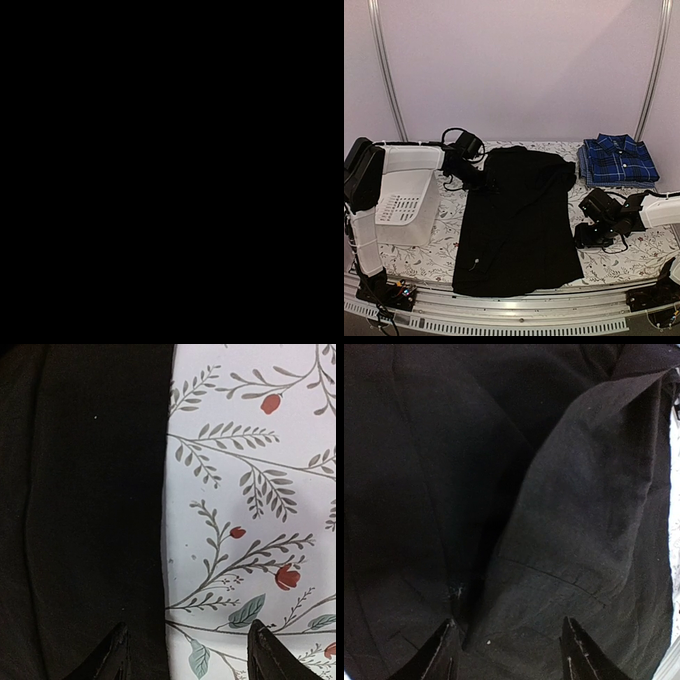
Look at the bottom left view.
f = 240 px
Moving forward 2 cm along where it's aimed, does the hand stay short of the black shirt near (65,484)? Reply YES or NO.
YES.
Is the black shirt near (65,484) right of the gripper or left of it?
left
